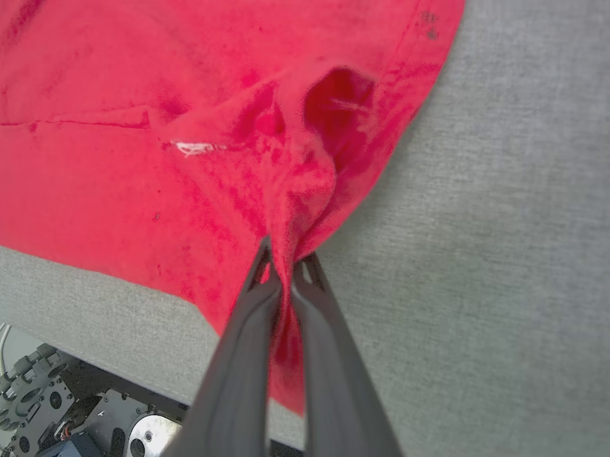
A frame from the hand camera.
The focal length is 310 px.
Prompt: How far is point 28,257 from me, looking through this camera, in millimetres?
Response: around 187 mm

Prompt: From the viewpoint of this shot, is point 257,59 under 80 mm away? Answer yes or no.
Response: no

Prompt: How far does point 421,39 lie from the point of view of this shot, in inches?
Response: around 5.1 in

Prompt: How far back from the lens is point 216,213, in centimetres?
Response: around 14.4 cm

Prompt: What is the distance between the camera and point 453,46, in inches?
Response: around 5.0 in

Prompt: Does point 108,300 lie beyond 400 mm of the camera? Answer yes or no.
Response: no

